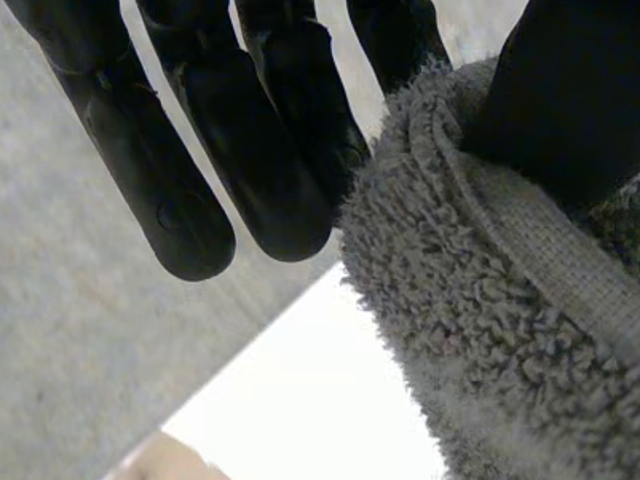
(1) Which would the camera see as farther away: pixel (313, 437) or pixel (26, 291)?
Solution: pixel (26, 291)
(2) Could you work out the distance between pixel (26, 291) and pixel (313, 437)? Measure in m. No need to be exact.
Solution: 0.33
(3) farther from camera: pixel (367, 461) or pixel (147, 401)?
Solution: pixel (147, 401)
